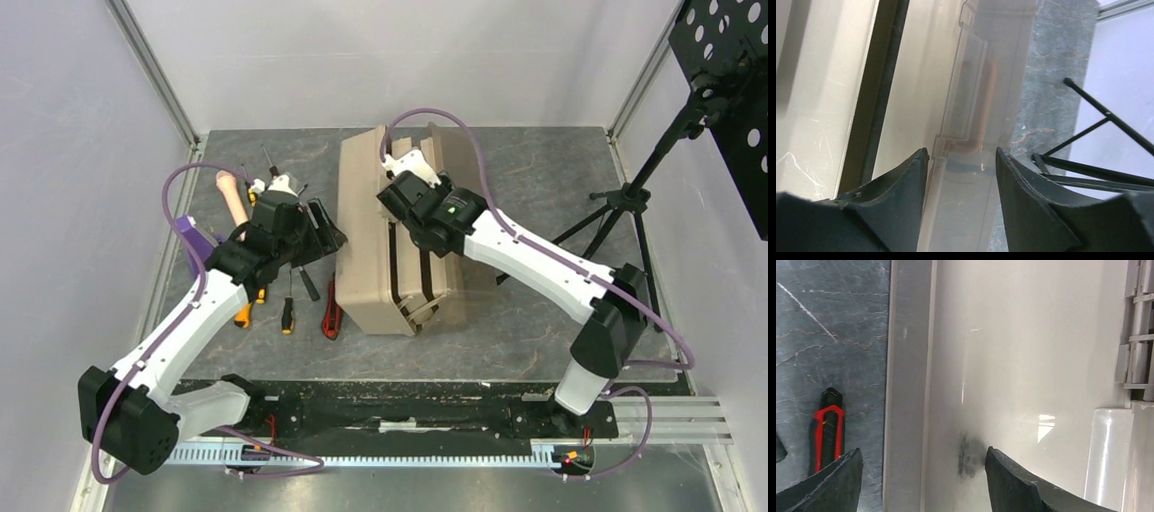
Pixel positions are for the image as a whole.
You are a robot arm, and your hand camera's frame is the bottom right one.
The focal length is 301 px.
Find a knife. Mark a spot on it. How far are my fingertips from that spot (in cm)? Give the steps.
Where the fingertips would meet: pixel (924, 456), depth ≈ 14.9 cm
Knife: pixel (828, 431), depth ≈ 28.5 cm
Ahead = object depth - fingertip depth = 28.5 - 14.9 = 13.6 cm
Right of the fingertips ≈ -9.2 cm
Down from the fingertips ≈ -0.6 cm
Distance = sqrt(ahead^2 + right^2 + down^2) = sqrt(13.6^2 + (-9.2)^2 + (-0.6)^2) = 16.4 cm
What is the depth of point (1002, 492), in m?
0.115
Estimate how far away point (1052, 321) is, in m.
0.183
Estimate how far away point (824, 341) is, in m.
0.288
